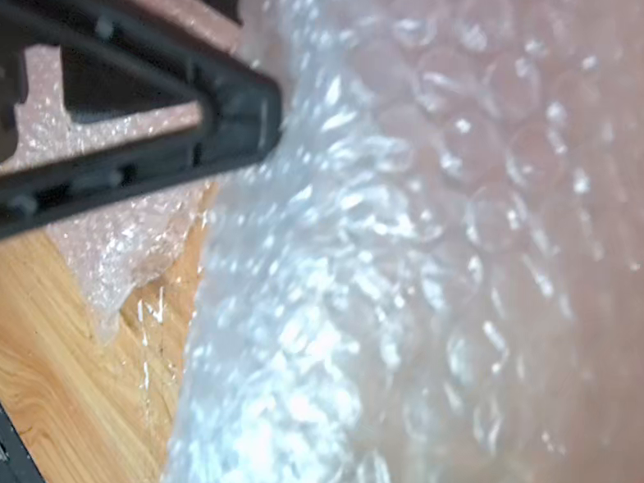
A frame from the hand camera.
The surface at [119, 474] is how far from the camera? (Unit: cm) about 29.1 centimetres
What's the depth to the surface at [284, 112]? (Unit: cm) about 11.1 centimetres
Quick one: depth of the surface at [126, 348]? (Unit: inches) about 11.9 inches
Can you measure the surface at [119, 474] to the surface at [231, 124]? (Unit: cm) about 23.2 centimetres
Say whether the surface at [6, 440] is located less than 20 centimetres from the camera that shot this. no
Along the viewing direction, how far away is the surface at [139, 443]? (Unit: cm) about 28.5 centimetres
